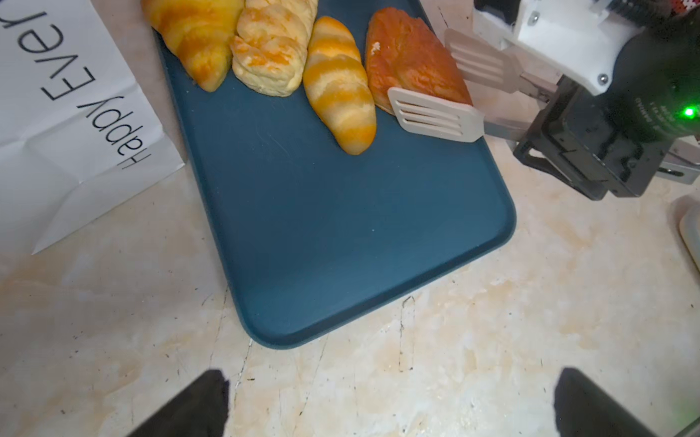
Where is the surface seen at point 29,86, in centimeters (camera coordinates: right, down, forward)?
(-13.8, -5.5, 16.4)

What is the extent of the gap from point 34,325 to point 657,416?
0.530 m

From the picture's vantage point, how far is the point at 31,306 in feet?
0.850

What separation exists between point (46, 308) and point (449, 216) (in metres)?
0.312

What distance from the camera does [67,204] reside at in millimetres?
245

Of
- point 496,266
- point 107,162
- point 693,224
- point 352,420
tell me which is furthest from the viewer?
point 693,224

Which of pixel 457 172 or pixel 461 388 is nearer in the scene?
pixel 461 388

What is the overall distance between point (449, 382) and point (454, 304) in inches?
2.36

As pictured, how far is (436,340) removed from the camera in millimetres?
296

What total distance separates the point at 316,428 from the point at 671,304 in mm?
399

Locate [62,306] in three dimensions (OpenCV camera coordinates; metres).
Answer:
(-0.193, 0.055, 0.262)

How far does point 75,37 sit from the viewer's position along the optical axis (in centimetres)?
15.7

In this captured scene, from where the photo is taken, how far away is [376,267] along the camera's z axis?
29.8 cm

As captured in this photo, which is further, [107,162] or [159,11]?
[159,11]

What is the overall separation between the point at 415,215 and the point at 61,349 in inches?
10.72

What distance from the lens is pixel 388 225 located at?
0.309 meters

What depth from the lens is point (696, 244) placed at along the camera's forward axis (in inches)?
13.85

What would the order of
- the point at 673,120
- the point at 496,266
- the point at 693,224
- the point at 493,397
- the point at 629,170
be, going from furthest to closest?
1. the point at 693,224
2. the point at 496,266
3. the point at 493,397
4. the point at 629,170
5. the point at 673,120

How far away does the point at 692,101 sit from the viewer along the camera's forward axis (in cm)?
12.9

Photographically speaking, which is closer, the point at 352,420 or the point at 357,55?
the point at 352,420

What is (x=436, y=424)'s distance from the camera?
11.03 inches

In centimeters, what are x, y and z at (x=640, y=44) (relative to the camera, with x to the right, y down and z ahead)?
(14.7, -8.3, 14.9)

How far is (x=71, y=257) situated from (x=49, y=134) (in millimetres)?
112
